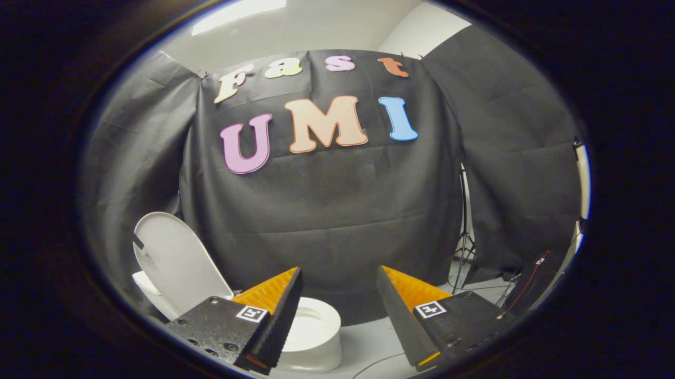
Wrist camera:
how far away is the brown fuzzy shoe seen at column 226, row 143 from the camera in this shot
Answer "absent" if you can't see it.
absent

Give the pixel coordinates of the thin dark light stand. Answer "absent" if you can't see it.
column 464, row 237

